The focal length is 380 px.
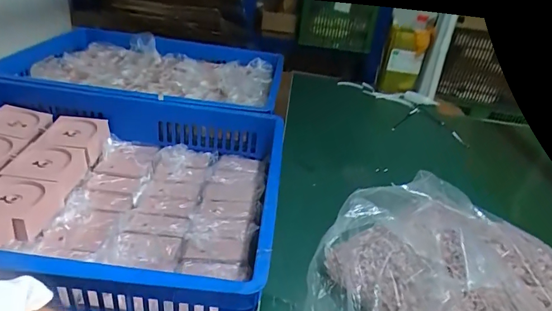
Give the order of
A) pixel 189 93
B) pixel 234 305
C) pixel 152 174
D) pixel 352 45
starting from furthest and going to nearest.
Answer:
1. pixel 352 45
2. pixel 189 93
3. pixel 152 174
4. pixel 234 305

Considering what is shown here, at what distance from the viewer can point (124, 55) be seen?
115.9cm

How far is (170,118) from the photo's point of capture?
809 millimetres

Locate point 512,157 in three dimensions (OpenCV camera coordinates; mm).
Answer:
(798, 7, 1285)

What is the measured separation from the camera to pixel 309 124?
3.986 ft

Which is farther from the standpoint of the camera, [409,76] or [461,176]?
[409,76]

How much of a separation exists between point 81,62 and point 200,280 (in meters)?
0.986

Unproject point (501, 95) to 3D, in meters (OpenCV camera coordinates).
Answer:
(1.227, -0.326, 2.064)

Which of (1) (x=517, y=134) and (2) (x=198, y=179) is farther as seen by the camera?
(1) (x=517, y=134)

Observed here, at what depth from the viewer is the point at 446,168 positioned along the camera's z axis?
40.60 inches

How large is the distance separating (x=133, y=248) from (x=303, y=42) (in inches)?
68.93

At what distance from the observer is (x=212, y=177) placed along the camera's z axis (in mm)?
763

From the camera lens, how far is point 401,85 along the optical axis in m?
1.187

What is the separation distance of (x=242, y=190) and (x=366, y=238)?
11.41 inches

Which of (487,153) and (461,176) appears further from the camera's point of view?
(487,153)

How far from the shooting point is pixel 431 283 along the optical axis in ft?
1.529

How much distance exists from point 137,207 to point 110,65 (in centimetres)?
64.6

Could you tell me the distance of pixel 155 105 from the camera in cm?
80.5

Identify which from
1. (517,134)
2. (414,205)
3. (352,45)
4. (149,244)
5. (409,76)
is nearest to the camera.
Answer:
(414,205)

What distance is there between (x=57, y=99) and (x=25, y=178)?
0.818 ft

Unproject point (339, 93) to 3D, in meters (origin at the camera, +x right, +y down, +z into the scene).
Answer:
(0.199, -0.196, 1.195)

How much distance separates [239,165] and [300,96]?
45.0cm

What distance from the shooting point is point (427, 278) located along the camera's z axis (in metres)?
0.467
